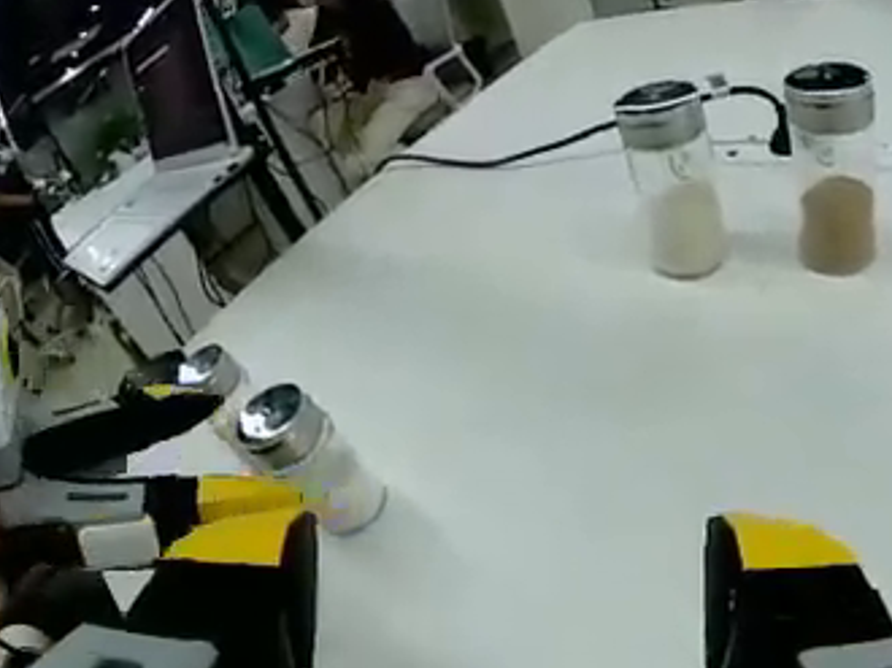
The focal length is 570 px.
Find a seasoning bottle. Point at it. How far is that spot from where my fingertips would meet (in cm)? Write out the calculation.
Where the fingertips would meet: pixel (555, 496), depth ≈ 12.8 cm
Seasoning bottle: pixel (663, 128), depth ≈ 31.4 cm
Ahead = object depth - fingertip depth = 31.4 - 12.8 = 18.6 cm
Right of the fingertips ≈ 7.8 cm
Down from the fingertips ≈ -13.4 cm
Total distance = √(ahead² + right² + down²) = √(18.6² + 7.8² + (-13.4)²) = 24.2 cm
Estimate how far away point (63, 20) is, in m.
3.248
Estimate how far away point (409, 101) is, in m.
2.122
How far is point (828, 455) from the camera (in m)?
0.231
